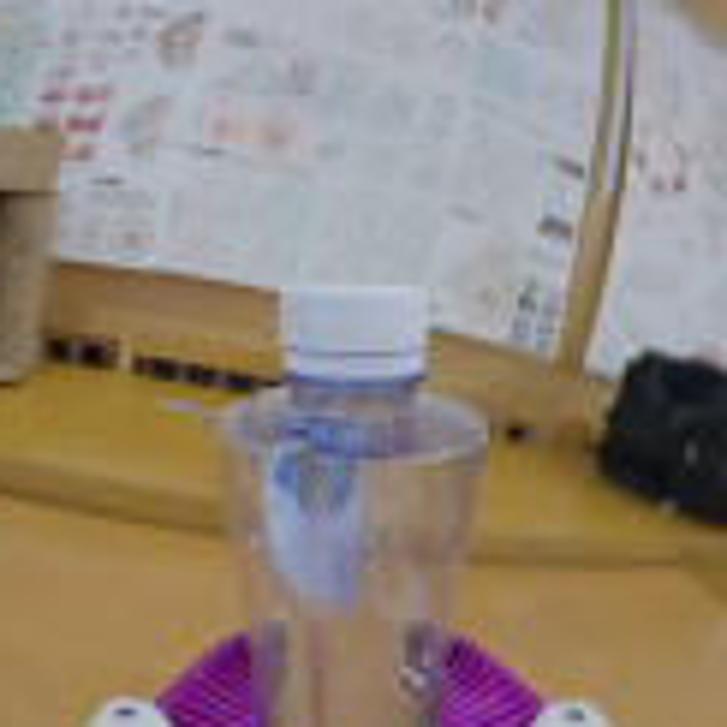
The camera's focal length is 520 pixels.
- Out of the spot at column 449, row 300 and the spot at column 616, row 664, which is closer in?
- The spot at column 616, row 664.
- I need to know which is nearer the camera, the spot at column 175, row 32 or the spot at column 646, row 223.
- The spot at column 175, row 32.
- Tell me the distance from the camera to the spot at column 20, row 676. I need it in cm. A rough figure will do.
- Approx. 24 centimetres.
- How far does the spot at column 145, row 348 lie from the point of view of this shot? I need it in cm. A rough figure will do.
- Approx. 92 centimetres.
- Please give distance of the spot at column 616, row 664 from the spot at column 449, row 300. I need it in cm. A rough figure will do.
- Approx. 76 centimetres.
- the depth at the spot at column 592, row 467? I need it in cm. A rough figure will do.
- Approx. 104 centimetres.
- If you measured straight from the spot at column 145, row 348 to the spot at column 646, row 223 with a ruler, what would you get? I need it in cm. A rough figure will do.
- Approx. 116 centimetres.
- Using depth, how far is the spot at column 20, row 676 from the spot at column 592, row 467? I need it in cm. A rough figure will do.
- Approx. 109 centimetres.
